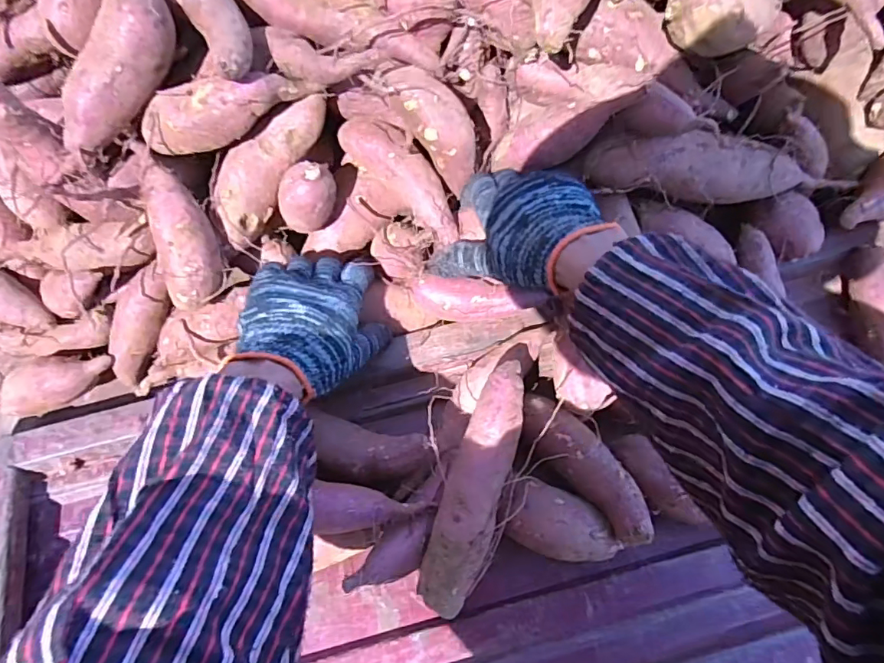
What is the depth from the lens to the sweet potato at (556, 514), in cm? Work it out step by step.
Edge pixels: (514, 501), (623, 547)
Actual span across the view ≈ 8.9 cm
Apparent span = √((623 - 514)² + (547 - 501)²) = 118 px
Focal length ≈ 510 px
Distance from the camera = focal length · actual span / apparent span = 510 · 8.9 / 118 = 38.5 cm
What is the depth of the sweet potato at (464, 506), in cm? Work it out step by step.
Edge pixels: (513, 359), (439, 615)
Actual span across the view ≈ 19.2 cm
Apparent span = √((513 - 439)² + (615 - 359)²) = 266 px
Distance from the camera = focal length · actual span / apparent span = 510 · 19.2 / 266 = 36.8 cm
